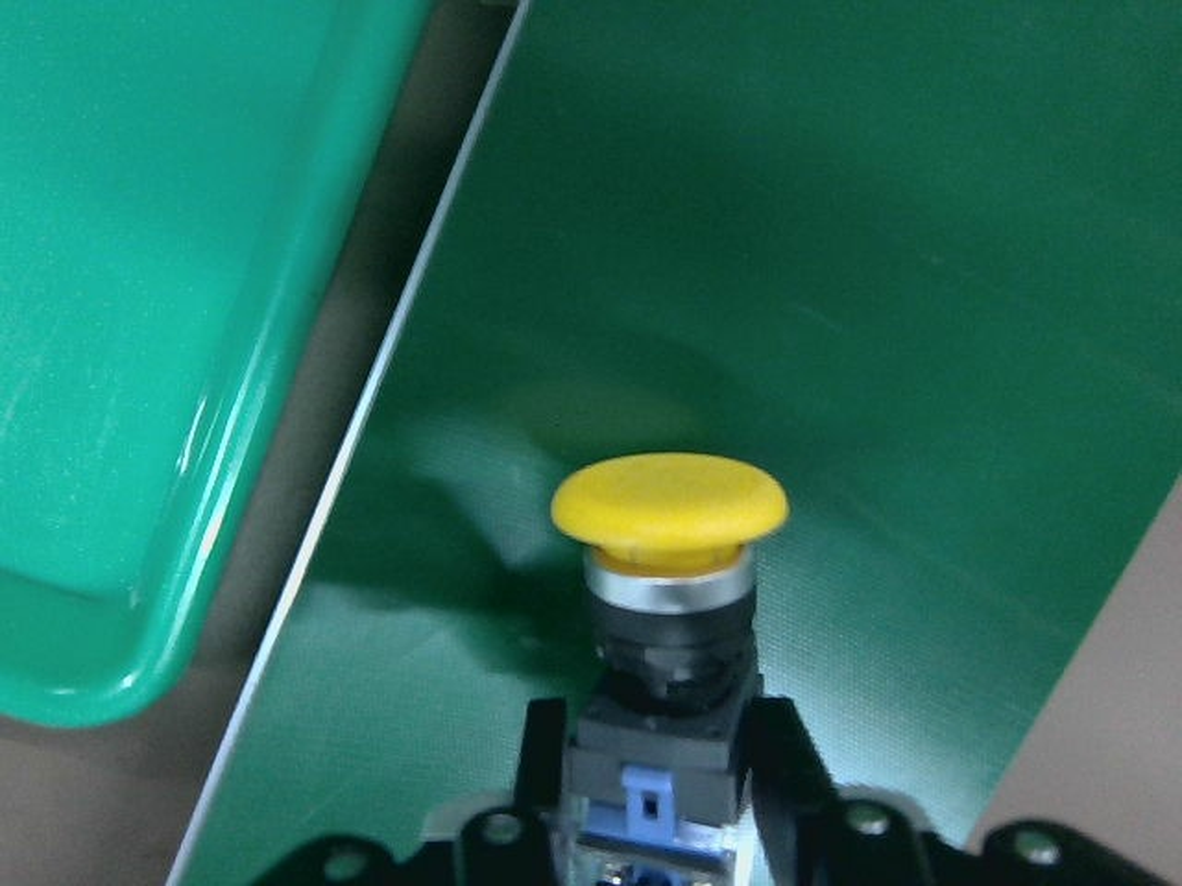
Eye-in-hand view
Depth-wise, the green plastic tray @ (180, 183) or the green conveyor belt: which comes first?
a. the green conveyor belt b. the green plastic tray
a
